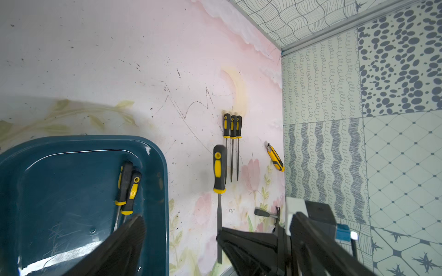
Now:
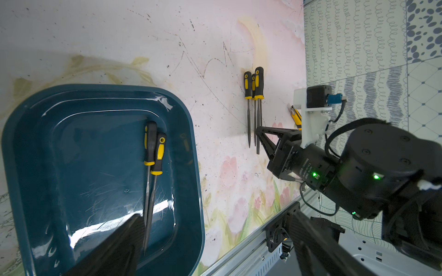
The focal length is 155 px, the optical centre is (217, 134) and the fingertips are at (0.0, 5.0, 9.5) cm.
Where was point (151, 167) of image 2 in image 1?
[121, 207]
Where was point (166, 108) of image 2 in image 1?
[144, 148]
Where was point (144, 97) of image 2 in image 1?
[123, 141]
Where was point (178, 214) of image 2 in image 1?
[145, 256]
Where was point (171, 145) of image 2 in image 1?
[145, 184]
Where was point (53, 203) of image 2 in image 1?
[9, 248]
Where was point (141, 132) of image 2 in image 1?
[116, 171]
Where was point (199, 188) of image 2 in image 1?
[168, 227]
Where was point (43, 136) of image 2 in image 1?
[12, 178]
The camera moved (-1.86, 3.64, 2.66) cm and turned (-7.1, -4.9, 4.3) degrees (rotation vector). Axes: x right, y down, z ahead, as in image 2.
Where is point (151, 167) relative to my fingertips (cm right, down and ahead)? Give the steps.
Same point in image 1: (121, 207)
Lens distortion: small, but non-square pixels can throw off triangulation
Depth ≈ 23.7 cm
Right of the camera ≈ -10.2 cm
Down from the camera ≈ 4.8 cm
Offset = (right, down, depth) − fingertips = (-10.2, 4.8, 23.7) − (0.0, 5.0, 9.5) = (-10.2, -0.2, 14.2) cm
Between the fingers? no
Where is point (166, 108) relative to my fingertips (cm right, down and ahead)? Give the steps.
Same point in image 1: (144, 148)
Lens distortion: small
Corrected for the turn = (144, 148) rotated by (7.1, 4.9, -4.3) degrees = (160, 133)
Parallax in y = 133 − 108 = 25 px
Pixels from centre = 133 − 134 = -1 px
Depth = (focal length × move down − pixels from centre × move ahead) ÷ parallax = (155 × 3.64 − (-1) × 2.66) ÷ 25 = (564.2 − (-2.66)) ÷ 25 = 566.86 ÷ 25 = 22.7 cm
Right of the camera ≈ -7.5 cm
Down from the camera ≈ -3.6 cm
Offset = (right, down, depth) − fingertips = (-7.5, -3.6, 22.7) − (0.0, 5.0, 9.5) = (-7.5, -8.6, 13.2) cm
Between the fingers? no
